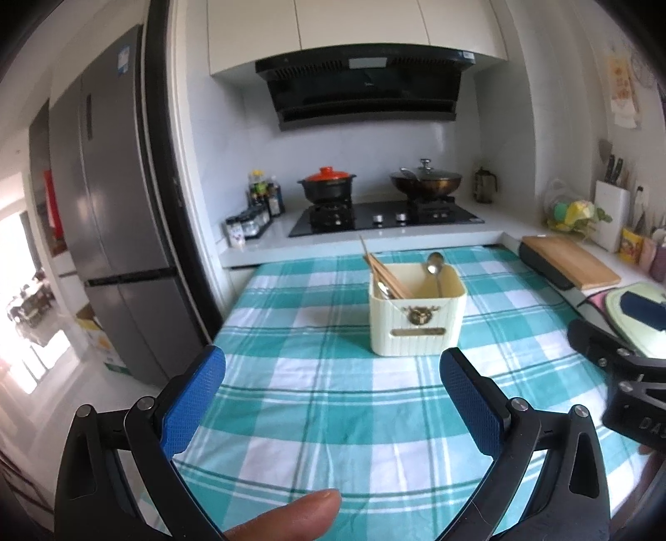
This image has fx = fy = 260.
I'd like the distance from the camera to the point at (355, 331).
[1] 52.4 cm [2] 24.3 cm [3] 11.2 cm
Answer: 1
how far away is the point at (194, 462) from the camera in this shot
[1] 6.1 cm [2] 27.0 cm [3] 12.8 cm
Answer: 2
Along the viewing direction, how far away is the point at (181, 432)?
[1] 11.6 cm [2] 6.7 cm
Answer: 2
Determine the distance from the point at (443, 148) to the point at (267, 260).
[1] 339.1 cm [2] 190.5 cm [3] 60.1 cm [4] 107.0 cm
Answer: 4
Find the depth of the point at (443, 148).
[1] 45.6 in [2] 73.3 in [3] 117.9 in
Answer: 1
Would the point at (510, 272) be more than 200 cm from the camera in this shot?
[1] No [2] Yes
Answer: 1
